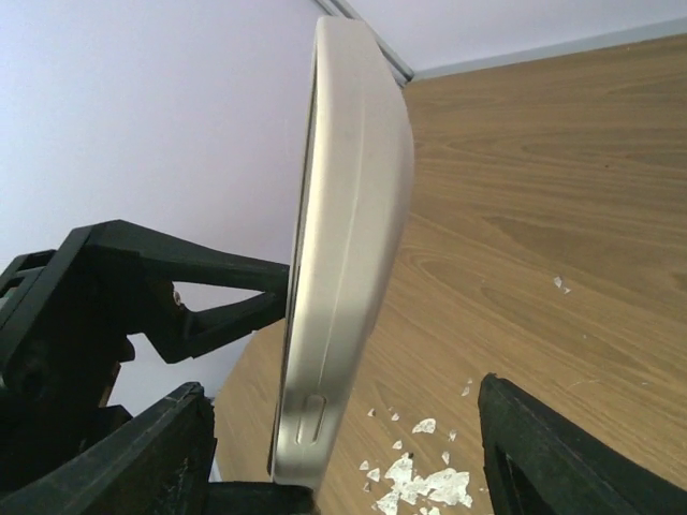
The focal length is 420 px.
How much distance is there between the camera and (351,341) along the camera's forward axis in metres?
0.065

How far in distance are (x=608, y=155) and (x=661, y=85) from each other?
0.075m

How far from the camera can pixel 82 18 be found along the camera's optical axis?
22.39 inches

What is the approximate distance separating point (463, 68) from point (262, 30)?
1.071 ft

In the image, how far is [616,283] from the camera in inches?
12.62

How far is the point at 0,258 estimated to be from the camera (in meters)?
0.601

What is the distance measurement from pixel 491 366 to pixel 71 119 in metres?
0.638

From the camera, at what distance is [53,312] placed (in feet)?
0.411

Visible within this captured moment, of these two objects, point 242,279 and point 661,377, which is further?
point 661,377

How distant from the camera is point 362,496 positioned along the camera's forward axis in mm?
407

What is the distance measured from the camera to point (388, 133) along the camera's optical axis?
0.184 feet

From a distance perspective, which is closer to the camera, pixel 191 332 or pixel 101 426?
pixel 101 426

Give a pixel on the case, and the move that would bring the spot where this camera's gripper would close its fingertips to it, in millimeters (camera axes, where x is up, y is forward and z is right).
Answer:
(349,236), offset (36, -40, 0)

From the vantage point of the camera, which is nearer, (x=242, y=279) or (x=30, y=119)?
(x=242, y=279)

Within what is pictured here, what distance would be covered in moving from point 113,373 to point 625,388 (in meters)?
0.310

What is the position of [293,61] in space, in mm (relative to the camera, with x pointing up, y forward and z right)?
(336, 711, -88)

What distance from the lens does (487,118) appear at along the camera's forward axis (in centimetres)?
53.3

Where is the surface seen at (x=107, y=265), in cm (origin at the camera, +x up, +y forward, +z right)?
(-0.2, 14.6, -8.3)
